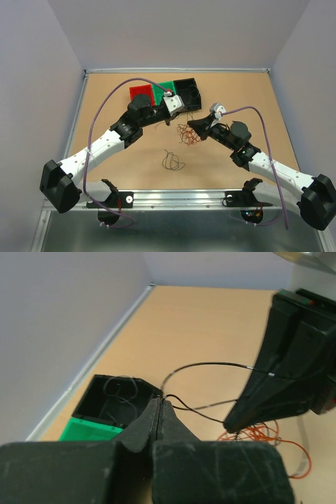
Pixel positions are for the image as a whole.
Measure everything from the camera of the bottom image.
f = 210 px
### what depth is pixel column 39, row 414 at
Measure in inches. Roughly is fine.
23 inches.

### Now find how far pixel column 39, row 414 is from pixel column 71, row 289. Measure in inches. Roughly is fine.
14 inches.

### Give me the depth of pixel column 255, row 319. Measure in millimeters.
576 millimeters.

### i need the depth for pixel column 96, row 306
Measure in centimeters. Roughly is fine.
66 centimeters.

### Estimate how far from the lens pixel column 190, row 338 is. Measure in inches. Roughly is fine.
24 inches.

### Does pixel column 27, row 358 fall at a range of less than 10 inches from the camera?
No.

